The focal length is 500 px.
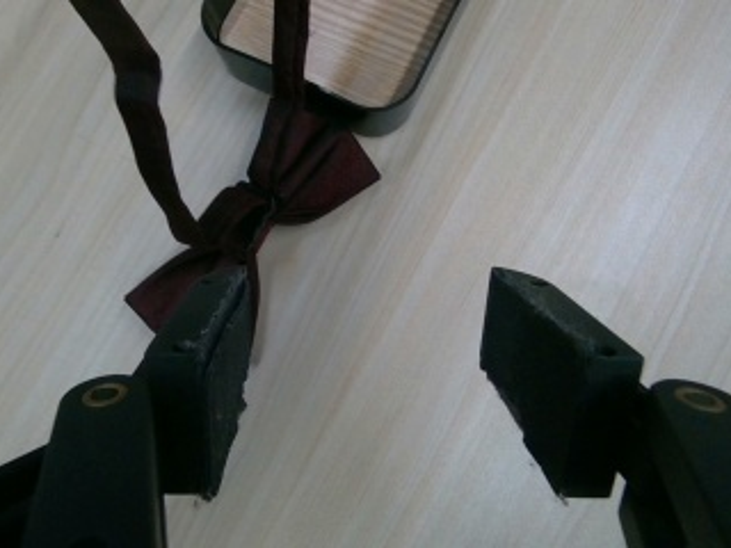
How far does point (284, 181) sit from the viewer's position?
21.1 cm

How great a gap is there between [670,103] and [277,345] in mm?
206

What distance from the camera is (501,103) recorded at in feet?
0.760

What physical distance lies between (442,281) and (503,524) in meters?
0.104

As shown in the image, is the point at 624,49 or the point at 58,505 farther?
the point at 624,49

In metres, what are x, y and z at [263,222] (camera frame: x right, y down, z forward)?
(-0.042, -0.021, 0.199)

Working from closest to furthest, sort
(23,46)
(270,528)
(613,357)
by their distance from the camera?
(613,357) < (270,528) < (23,46)

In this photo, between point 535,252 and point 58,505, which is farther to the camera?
point 535,252

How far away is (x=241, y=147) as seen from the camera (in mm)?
229

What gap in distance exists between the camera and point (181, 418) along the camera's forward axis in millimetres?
70

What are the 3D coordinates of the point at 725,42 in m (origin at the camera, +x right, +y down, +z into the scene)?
(0.161, -0.104, 0.236)

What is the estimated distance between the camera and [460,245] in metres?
0.224

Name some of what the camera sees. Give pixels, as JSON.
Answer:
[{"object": "bow tie", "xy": [282, 190]}]

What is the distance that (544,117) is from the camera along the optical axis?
0.231 metres

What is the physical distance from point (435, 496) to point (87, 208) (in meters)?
0.204

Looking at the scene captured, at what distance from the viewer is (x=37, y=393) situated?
0.705ft

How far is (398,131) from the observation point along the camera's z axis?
23.0 cm

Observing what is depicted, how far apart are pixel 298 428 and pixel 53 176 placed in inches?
6.56
